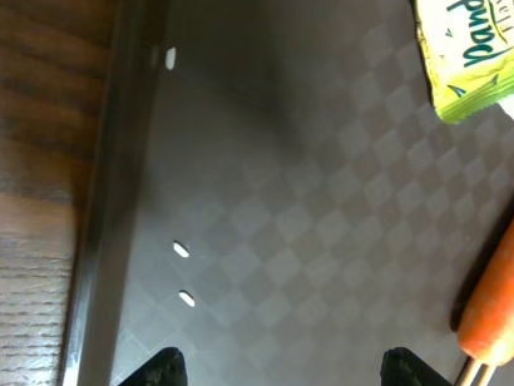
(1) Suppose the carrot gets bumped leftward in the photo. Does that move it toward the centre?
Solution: yes
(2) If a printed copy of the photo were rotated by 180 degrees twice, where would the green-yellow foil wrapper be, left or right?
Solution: right
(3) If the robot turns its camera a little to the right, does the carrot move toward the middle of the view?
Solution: yes
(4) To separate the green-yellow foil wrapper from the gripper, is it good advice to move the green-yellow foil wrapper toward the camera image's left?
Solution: no
